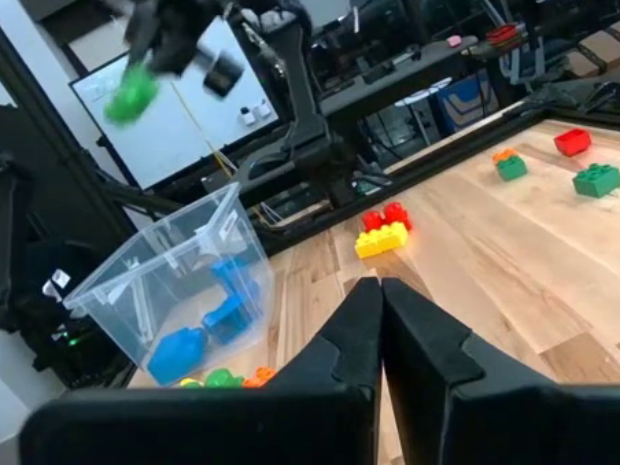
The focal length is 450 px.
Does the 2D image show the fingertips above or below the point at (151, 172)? The fingertips appear below the point at (151, 172) in the 2D image.
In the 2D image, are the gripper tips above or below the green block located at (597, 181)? The gripper tips appear below the green block located at (597, 181) in the 2D image.
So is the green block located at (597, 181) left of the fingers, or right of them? Easy: right.
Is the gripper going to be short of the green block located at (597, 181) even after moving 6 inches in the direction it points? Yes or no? yes
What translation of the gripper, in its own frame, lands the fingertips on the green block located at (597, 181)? Move the gripper 9.9 inches right, 2.7 inches down and 13.6 inches forward.
